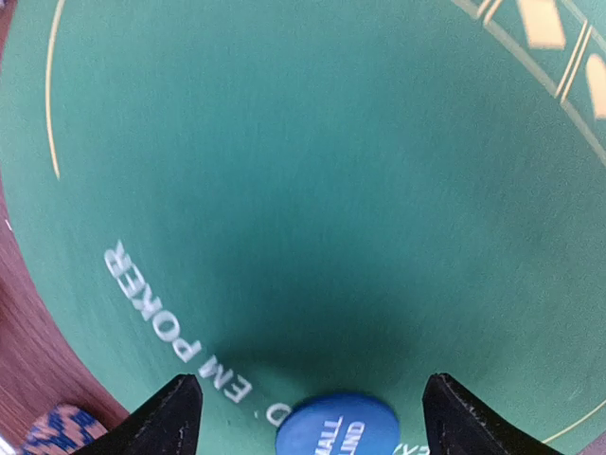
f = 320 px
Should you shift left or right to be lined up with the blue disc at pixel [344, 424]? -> Right.
